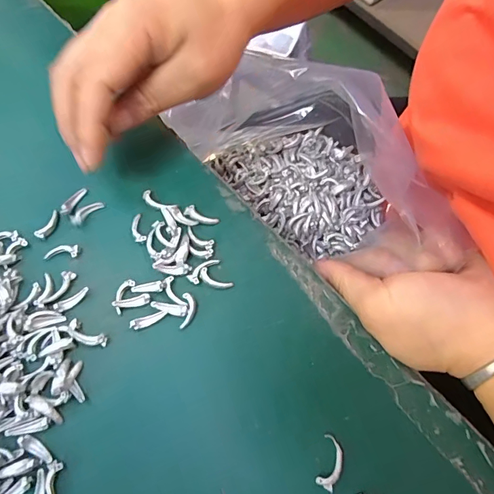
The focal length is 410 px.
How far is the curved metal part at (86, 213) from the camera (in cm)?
24.7
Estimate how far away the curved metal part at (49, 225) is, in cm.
24.3
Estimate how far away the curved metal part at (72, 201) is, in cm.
24.9
